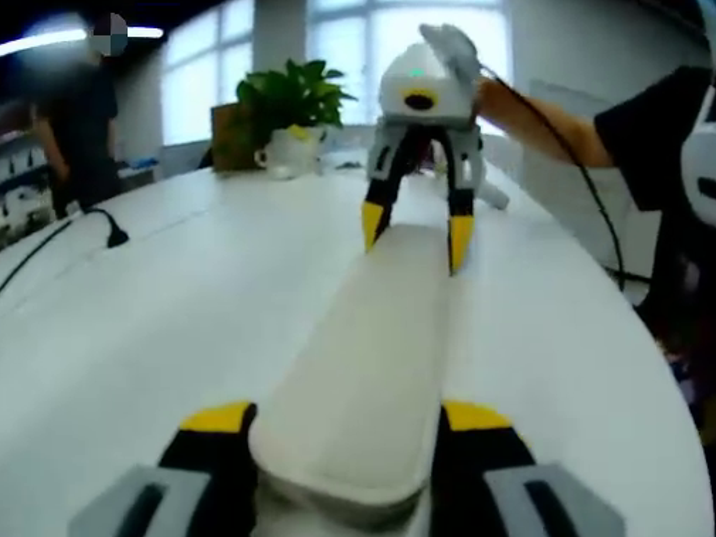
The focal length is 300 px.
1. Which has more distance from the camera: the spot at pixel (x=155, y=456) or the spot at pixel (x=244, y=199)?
spot at pixel (x=244, y=199)
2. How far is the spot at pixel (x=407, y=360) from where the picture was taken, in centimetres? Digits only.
11.8
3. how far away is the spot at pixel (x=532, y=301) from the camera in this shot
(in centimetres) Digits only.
20.6
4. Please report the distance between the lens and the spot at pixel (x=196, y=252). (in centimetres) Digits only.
28.2
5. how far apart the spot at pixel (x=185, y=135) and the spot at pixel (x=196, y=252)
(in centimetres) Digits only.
374.2
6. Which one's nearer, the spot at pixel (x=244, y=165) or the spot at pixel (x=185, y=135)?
spot at pixel (x=244, y=165)
